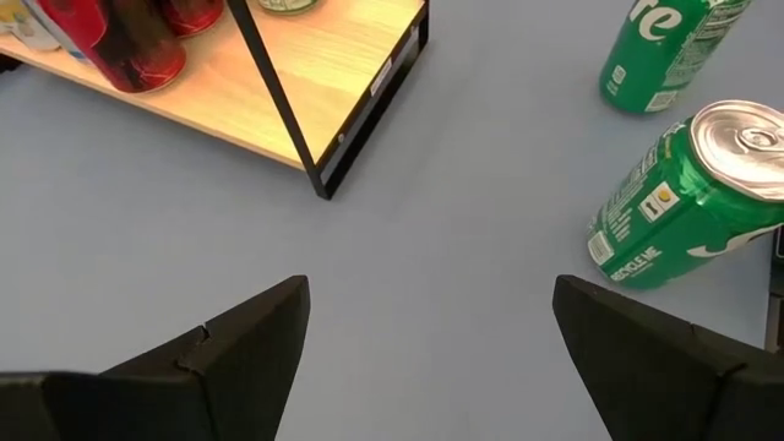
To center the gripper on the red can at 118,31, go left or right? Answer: left
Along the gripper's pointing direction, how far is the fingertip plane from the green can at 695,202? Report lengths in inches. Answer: about 3.1 in
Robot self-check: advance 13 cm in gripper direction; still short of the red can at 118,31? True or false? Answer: true
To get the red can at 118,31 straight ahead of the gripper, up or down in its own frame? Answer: up
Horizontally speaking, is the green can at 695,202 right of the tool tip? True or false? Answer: true
